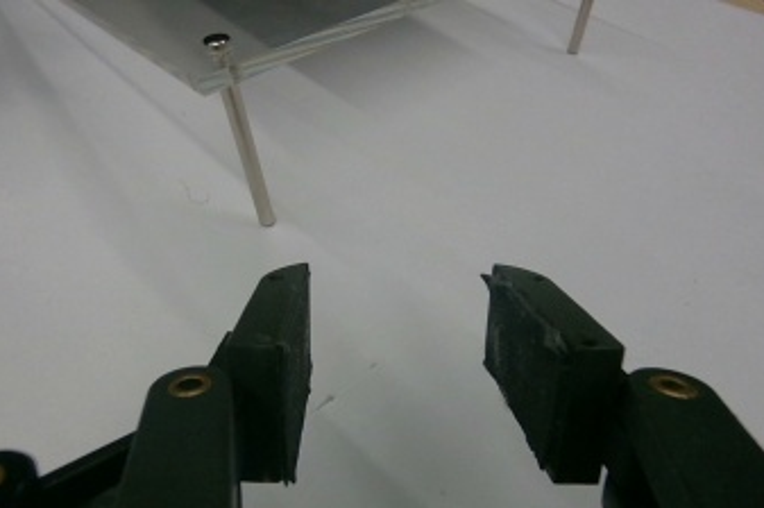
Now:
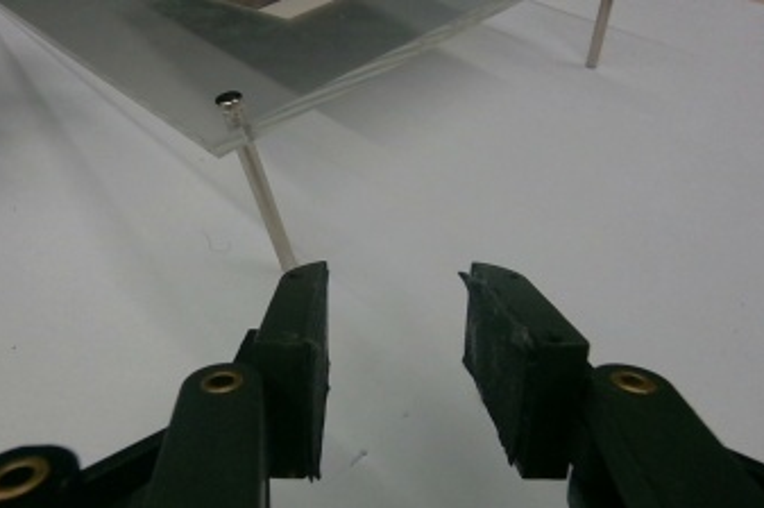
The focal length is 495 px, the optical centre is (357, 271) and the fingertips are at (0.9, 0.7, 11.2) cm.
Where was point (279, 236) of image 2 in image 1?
[260, 190]
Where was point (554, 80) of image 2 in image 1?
[536, 63]
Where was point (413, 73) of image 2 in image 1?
[394, 42]
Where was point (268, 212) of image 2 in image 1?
[249, 163]
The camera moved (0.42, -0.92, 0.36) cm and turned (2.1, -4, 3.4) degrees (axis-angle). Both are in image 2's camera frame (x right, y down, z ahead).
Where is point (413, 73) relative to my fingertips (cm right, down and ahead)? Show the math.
Same point in image 1: (394, 42)
Lens distortion: small
With the camera's turn undone = (394, 42) rotated by (-2.1, 4, -3.4) degrees = (415, 59)
Disparity in y = 59 - 73 = -14 px
Pixels from centre = 59 - 271 = -212 px
Depth = (focal length * move down - pixels from centre * move ahead) / disparity = (495 * (-0.92) - (-212) * 0.36) / (-14) = (-455.4 - (-76.32)) / (-14) = -379.08 / (-14) = 27.1 cm
Right of the camera = (x - centre x) * depth / focal length = (413 - 357) * 27.1 / 495 = 3.1 cm
Down from the camera = (y - centre y) * depth / focal length = (73 - 271) * 27.1 / 495 = -10.8 cm
Offset = (right, down, depth) - fingertips = (3.1, -10.8, 27.1) - (0.9, 0.7, 11.2) = (2.2, -11.5, 15.9) cm
Would the fingertips close on that exact spot? no
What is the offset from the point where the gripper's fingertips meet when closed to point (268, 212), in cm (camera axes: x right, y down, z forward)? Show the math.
Same point in image 1: (249, 163)
Lens distortion: small
With the camera's turn undone = (249, 163) rotated by (-2.1, 4, -3.4) degrees = (280, 189)
Disparity in y = 189 - 212 = -23 px
Pixels from centre = 189 - 271 = -82 px
Depth = (focal length * move down - pixels from centre * move ahead) / disparity = (495 * (-0.92) - (-82) * 0.36) / (-23) = (-455.4 - (-29.52)) / (-23) = -425.88 / (-23) = 18.5 cm
Right of the camera = (x - centre x) * depth / focal length = (268 - 357) * 18.5 / 495 = -3.3 cm
Down from the camera = (y - centre y) * depth / focal length = (212 - 271) * 18.5 / 495 = -2.2 cm
Offset = (right, down, depth) - fingertips = (-3.3, -2.2, 18.5) - (0.9, 0.7, 11.2) = (-4.2, -2.9, 7.3) cm
Would the fingertips close on that exact spot? no
